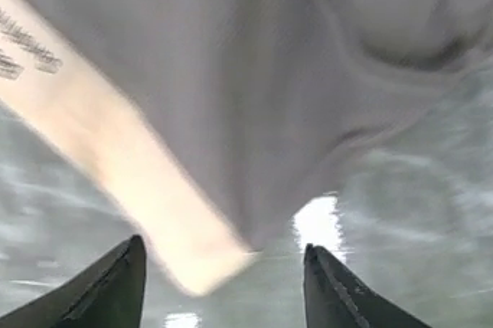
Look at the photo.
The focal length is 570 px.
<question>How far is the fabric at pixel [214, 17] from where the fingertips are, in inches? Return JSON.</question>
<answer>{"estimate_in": 4.0}</answer>
